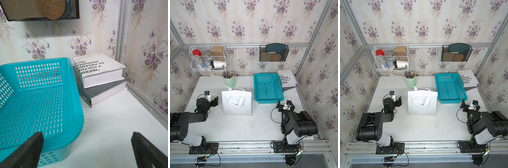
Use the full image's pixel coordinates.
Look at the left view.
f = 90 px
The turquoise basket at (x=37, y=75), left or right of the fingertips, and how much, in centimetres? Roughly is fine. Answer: Close to 20 centimetres left.
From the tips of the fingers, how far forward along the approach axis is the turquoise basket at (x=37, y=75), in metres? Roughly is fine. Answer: Estimated 0.30 metres.
